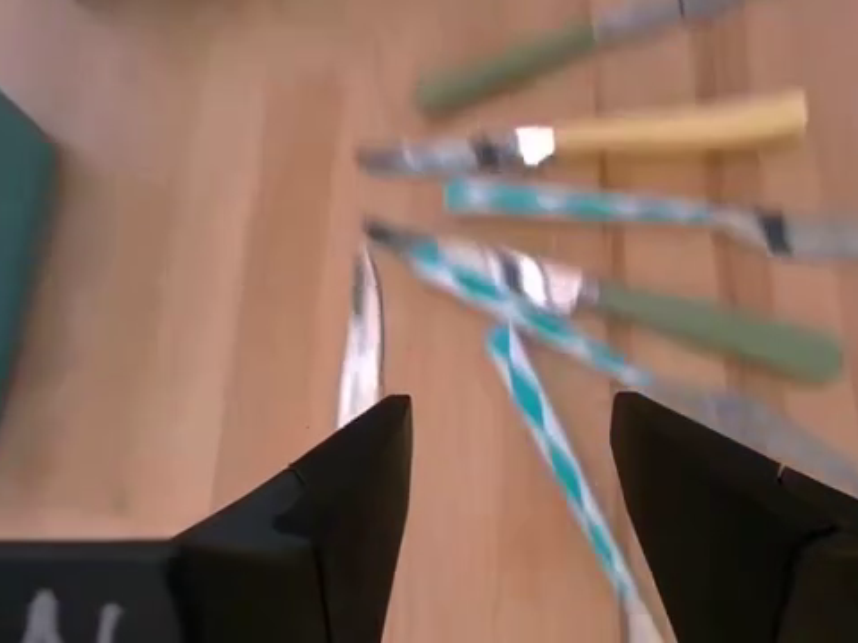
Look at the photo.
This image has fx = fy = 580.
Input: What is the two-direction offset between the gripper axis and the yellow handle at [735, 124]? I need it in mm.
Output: Depth aside, aligning with the yellow handle at [735, 124] needs a move of 121 mm to the right and 53 mm up.
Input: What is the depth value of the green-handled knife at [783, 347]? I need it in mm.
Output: The green-handled knife at [783, 347] appears at a camera distance of 240 mm.
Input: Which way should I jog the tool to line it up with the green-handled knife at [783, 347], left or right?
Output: From the hand's current position, the green-handled knife at [783, 347] is to the right.
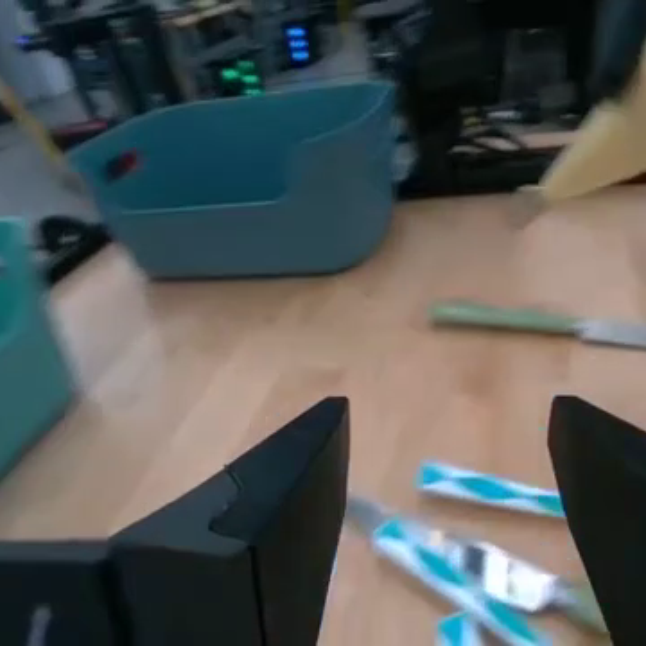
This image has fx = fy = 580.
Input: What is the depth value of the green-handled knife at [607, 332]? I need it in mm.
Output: The green-handled knife at [607, 332] appears at a camera distance of 382 mm.
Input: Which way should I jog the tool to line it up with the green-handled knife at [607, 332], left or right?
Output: From the hand's current position, the green-handled knife at [607, 332] is to the right.
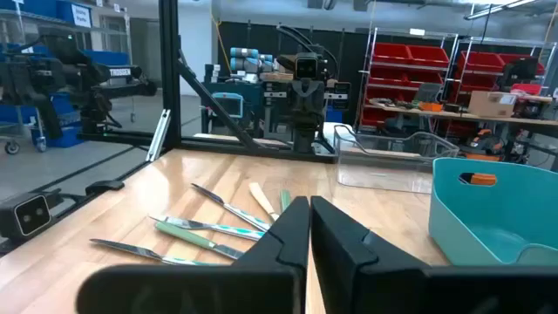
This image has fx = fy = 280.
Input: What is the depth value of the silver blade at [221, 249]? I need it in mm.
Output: The silver blade at [221, 249] appears at a camera distance of 365 mm.
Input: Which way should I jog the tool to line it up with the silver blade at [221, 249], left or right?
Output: From the hand's current position, the silver blade at [221, 249] is to the left.
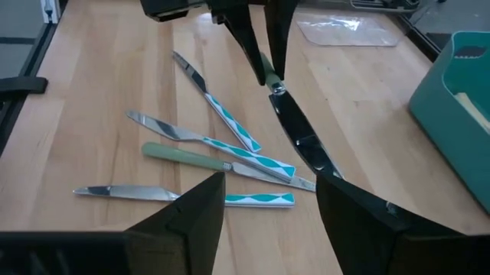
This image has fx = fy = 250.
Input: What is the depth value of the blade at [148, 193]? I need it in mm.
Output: The blade at [148, 193] appears at a camera distance of 255 mm.
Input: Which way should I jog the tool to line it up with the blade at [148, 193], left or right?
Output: From the hand's current position, the blade at [148, 193] is to the left.
